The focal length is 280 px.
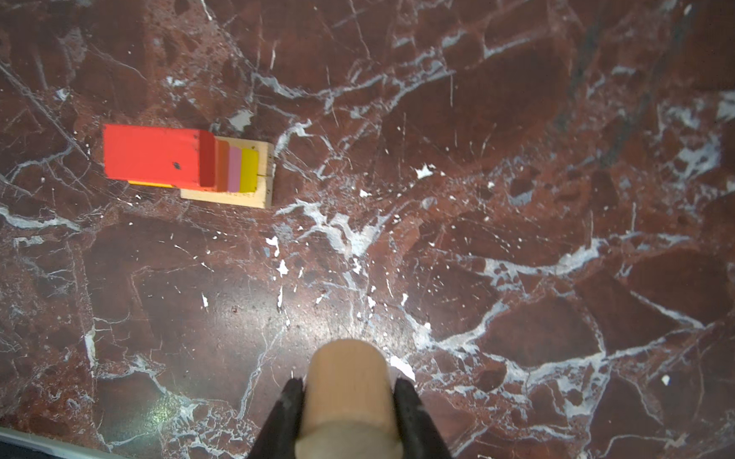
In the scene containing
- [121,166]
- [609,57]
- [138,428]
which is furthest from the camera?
[138,428]

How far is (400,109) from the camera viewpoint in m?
0.227

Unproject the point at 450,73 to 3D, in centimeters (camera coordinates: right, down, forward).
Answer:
(6.2, -11.1, 22.2)

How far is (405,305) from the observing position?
0.247 m

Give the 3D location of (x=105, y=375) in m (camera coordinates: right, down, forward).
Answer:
(-0.273, 0.142, 0.274)

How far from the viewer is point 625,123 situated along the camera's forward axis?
0.221 metres

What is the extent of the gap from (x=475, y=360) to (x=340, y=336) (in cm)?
11.7

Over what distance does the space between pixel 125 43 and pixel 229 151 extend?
168mm

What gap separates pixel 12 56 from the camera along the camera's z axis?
237 mm

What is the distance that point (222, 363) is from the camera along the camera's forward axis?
26.4cm

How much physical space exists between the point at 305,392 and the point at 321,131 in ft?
0.625

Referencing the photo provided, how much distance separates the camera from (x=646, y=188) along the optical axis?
0.743 ft

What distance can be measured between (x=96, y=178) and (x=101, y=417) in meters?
0.237

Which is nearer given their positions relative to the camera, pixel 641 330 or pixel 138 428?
pixel 641 330

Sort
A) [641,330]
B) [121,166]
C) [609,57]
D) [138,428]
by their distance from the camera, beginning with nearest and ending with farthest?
1. [121,166]
2. [609,57]
3. [641,330]
4. [138,428]

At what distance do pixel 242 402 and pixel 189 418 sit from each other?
0.207 feet

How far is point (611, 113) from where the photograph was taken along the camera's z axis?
221 millimetres

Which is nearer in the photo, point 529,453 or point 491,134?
point 491,134

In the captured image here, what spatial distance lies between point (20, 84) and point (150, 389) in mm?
300

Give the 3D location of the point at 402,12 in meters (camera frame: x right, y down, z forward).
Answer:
(0.025, -0.153, 0.218)

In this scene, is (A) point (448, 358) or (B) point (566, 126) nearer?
(B) point (566, 126)

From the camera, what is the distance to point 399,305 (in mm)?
248

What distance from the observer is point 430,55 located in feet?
0.725
